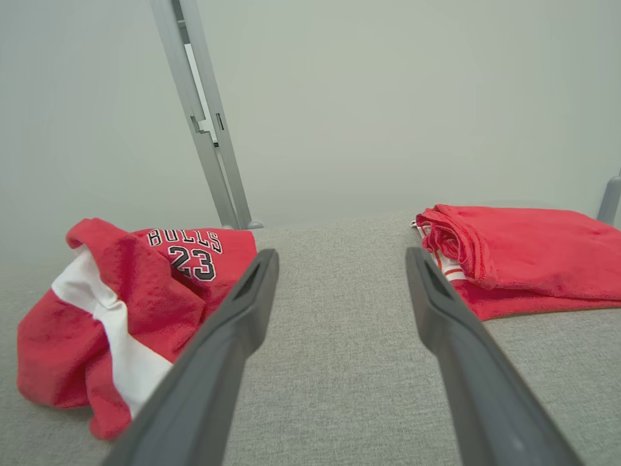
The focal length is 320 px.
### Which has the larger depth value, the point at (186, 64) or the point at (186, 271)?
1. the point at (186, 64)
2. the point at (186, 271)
1

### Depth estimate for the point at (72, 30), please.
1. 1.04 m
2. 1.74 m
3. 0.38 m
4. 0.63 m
4

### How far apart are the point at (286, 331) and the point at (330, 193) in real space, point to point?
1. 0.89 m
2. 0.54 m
2

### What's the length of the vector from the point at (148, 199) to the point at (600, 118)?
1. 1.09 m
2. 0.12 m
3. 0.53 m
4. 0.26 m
1

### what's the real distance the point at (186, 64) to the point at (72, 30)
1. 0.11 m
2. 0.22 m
2

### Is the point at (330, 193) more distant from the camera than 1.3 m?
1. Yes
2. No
2

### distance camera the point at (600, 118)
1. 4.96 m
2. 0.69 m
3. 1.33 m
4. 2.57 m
2

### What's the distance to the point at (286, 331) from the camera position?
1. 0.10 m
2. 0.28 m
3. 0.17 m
2

